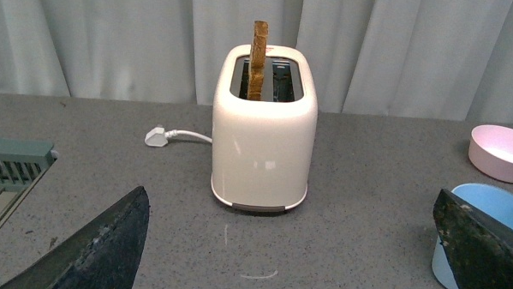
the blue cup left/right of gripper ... right
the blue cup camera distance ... 404 mm
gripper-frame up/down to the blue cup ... down: 201 mm
